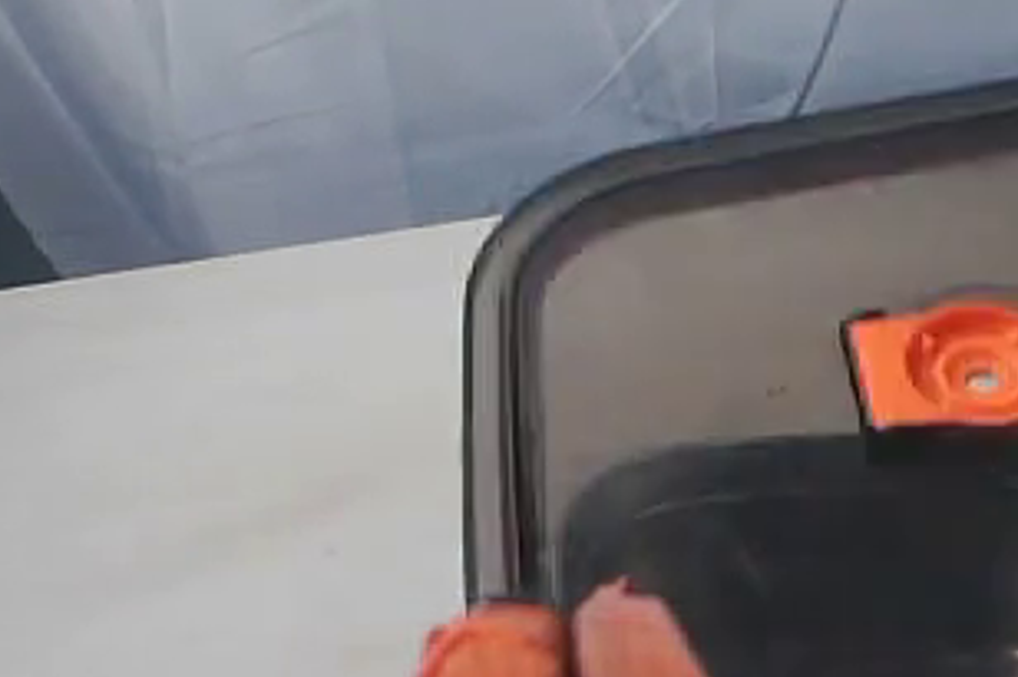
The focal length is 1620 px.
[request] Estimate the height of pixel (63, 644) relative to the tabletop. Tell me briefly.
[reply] Its height is 0.0 centimeters.
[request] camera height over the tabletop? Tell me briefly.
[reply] The camera is at 28.7 centimeters.
